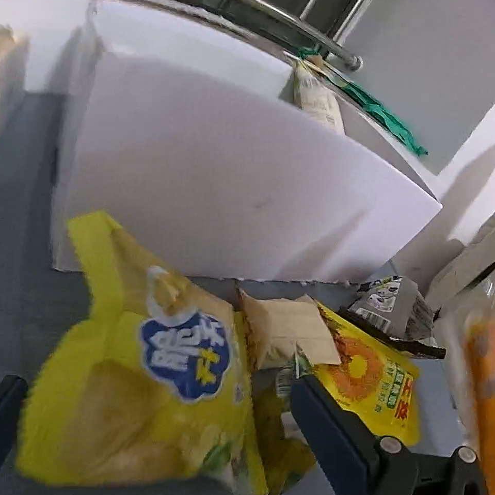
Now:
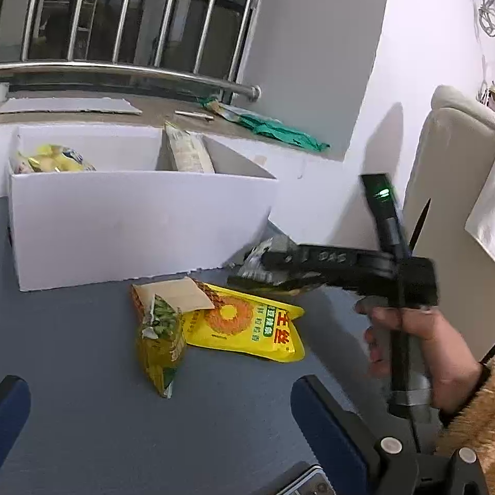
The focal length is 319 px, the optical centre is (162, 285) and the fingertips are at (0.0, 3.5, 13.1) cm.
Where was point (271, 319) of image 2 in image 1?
[398, 385]
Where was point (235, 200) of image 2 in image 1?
[391, 205]
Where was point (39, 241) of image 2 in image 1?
[120, 183]
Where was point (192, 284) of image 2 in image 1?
[318, 314]
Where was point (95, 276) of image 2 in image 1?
[184, 263]
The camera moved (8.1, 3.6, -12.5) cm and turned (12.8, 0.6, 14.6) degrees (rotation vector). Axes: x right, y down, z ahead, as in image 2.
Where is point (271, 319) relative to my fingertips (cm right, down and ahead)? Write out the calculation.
Same point in image 1: (398, 385)
Lens distortion: too large to triangulate
Estimated depth ≈ 28.1 cm
Right of the camera ≈ 10.0 cm
Down from the camera ≈ 3.1 cm
From the fingertips = (right, down, depth) − fingertips = (10.0, 3.1, 28.1) − (0.0, 3.5, 13.1) = (10.0, -0.4, 15.0) cm
Would closing now pinch that exact spot? no
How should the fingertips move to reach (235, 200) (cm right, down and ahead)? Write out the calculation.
Same point in image 1: (391, 205)
Lens distortion: too large to triangulate
Estimated depth ≈ 31.9 cm
Right of the camera ≈ 7.6 cm
Down from the camera ≈ -8.9 cm
From the fingertips = (right, down, depth) − fingertips = (7.6, -8.9, 31.9) − (0.0, 3.5, 13.1) = (7.6, -12.4, 18.8) cm
Would closing now pinch that exact spot? no
